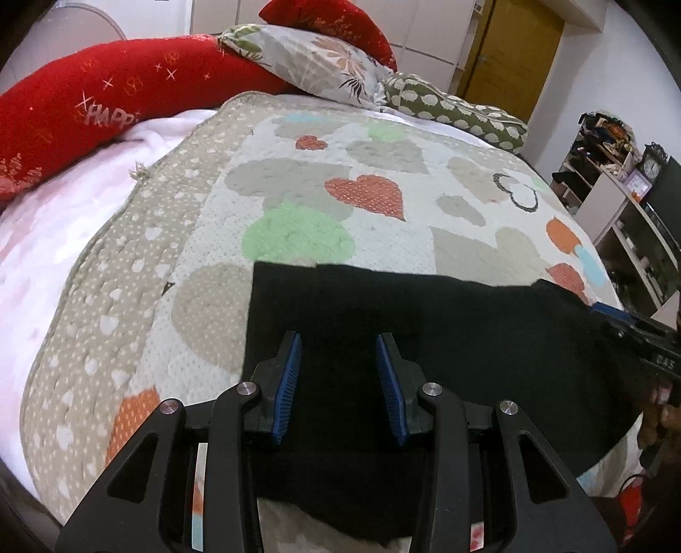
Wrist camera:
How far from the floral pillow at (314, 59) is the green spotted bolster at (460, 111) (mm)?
378 mm
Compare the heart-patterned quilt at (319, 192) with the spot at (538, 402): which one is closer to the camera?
The spot at (538, 402)
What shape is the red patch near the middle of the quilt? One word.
Heart
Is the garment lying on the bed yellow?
No, it's black.
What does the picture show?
A two-fingered gripper is in front of a black garment lying on a bed with a patterned quilt and several pillows.
